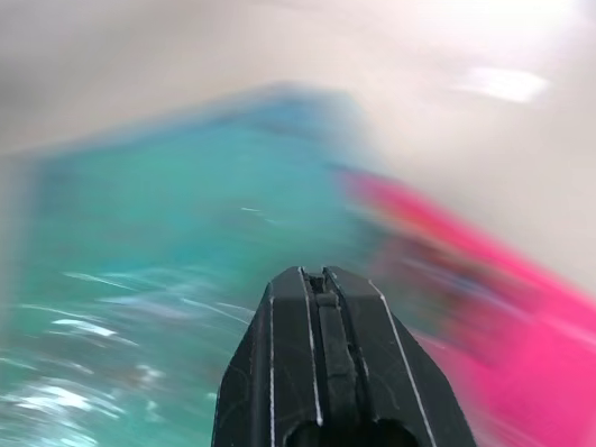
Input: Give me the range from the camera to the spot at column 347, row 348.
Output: 6.6cm
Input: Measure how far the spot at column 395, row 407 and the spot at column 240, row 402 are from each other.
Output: 2.0cm
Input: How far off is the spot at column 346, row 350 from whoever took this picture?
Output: 6.6cm
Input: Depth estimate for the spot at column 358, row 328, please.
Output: 6.8cm
